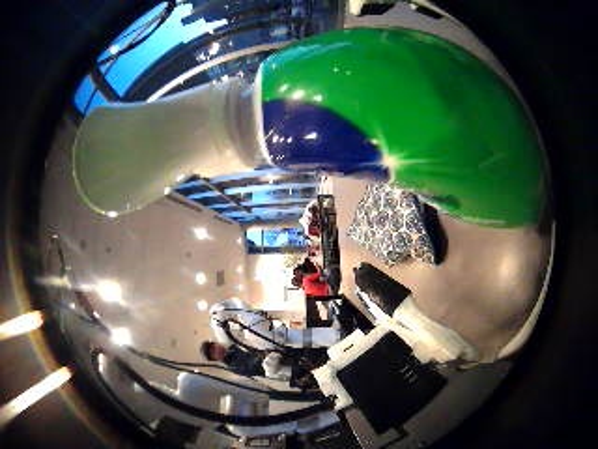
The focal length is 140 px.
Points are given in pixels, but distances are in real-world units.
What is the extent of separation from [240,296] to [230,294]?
2.360 feet

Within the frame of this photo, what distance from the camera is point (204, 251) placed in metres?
4.035

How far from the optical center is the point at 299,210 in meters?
5.827

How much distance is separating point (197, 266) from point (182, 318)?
160.0 centimetres

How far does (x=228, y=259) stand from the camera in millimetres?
5248

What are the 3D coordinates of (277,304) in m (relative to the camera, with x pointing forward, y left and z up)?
(5.594, 0.860, -3.548)

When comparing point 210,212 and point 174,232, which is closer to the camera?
point 174,232

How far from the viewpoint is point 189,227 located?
139.74 inches

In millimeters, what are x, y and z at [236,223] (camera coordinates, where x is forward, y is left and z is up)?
(6149, 2766, -77)

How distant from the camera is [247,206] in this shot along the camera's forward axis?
17.316ft

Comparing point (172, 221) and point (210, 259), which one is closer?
point (172, 221)

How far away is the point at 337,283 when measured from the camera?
7.158 ft

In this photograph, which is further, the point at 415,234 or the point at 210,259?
the point at 210,259

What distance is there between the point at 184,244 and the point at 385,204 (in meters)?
4.519

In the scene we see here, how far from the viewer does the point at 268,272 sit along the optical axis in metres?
6.106

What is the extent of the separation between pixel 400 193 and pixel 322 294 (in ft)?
7.505

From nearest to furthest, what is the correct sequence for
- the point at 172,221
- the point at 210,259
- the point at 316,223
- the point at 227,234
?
1. the point at 316,223
2. the point at 172,221
3. the point at 210,259
4. the point at 227,234

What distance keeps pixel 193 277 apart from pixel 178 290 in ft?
2.148

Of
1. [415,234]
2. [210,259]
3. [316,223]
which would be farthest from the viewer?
[210,259]

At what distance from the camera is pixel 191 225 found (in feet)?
11.924

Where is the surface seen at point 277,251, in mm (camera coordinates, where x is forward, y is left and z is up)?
(6365, 906, -1355)

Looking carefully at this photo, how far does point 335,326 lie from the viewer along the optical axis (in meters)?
0.573

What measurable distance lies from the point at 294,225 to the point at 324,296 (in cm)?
492.1
